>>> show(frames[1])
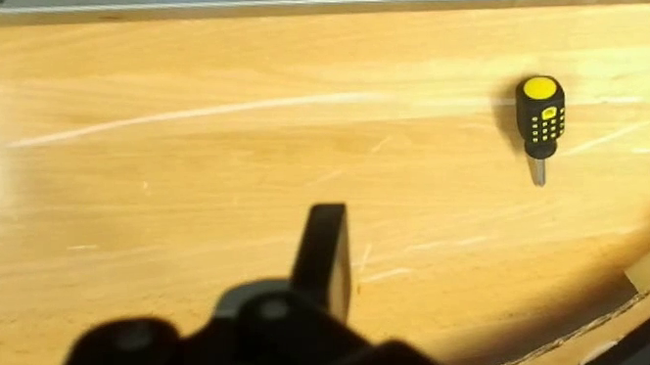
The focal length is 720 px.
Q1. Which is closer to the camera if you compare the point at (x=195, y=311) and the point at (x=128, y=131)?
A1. the point at (x=128, y=131)

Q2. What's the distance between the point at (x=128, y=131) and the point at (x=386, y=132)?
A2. approx. 16.6 cm

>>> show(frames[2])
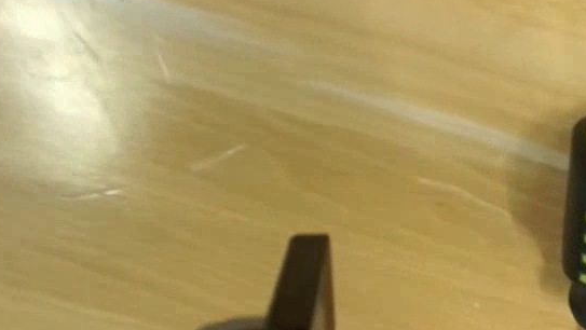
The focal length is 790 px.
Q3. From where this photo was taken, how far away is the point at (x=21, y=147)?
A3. approx. 25.3 cm

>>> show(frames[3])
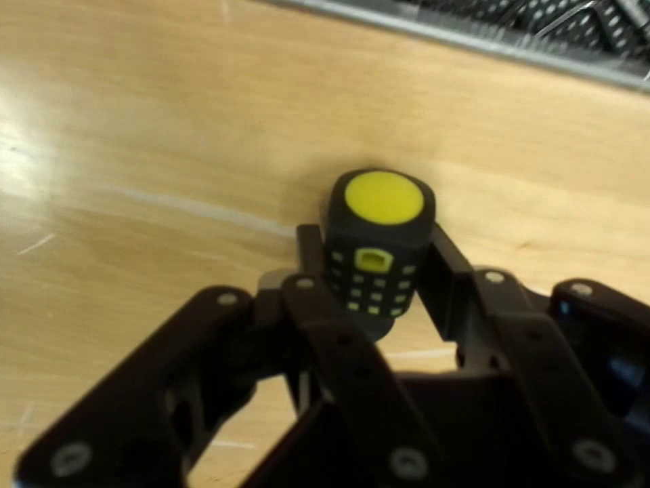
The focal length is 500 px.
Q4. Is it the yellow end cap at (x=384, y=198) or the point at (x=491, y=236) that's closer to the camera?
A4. the yellow end cap at (x=384, y=198)

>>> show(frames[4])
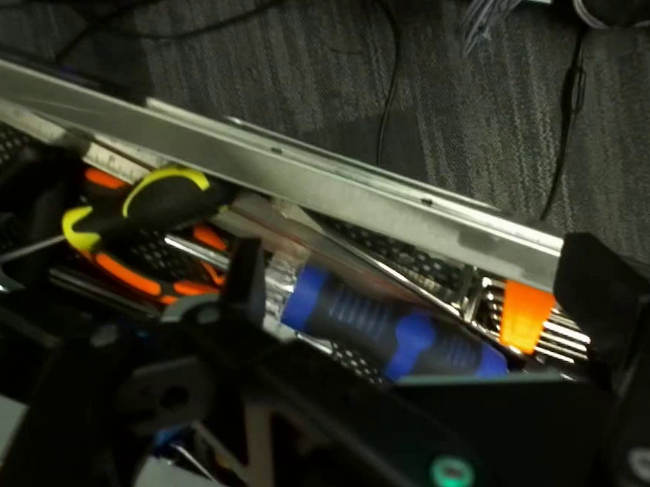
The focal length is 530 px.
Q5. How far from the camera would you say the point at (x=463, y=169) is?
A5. approx. 99.1 cm

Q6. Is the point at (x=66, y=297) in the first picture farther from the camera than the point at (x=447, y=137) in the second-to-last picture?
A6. yes

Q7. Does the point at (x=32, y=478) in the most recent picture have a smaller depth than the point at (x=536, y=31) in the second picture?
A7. yes

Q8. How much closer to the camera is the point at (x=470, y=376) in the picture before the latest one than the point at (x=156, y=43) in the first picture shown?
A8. 36.1 cm

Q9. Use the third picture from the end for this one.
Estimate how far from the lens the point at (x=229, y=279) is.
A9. approx. 24.8 cm

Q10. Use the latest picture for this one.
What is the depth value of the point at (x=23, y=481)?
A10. approx. 7.3 cm

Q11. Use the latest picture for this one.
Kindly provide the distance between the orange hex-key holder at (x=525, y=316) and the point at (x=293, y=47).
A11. approx. 89.3 cm

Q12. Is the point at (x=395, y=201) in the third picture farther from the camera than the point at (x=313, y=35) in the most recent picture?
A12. no

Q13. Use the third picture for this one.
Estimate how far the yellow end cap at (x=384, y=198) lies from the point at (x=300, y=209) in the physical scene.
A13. approx. 3.3 cm

